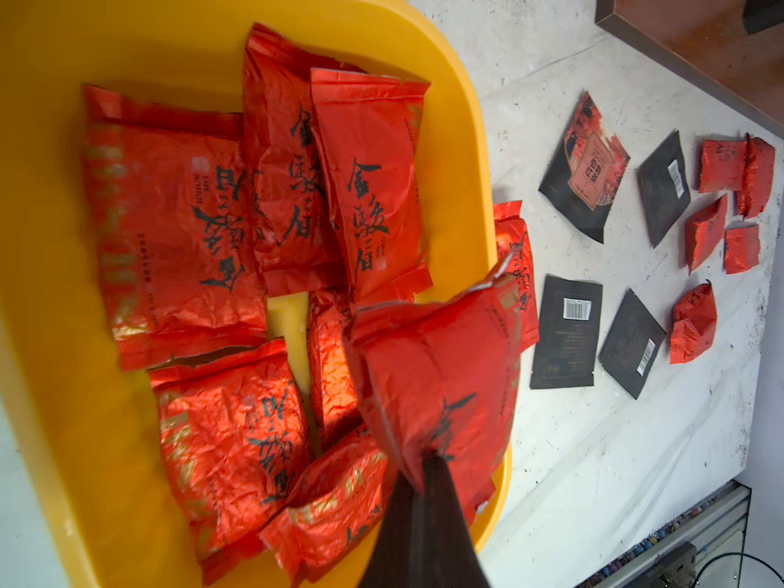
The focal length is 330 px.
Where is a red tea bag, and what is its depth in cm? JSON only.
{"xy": [234, 429], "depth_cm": 14.8}
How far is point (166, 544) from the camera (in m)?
0.132
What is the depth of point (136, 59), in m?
0.119
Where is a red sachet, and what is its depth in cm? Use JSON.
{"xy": [162, 176], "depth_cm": 12.5}
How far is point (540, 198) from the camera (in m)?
0.259
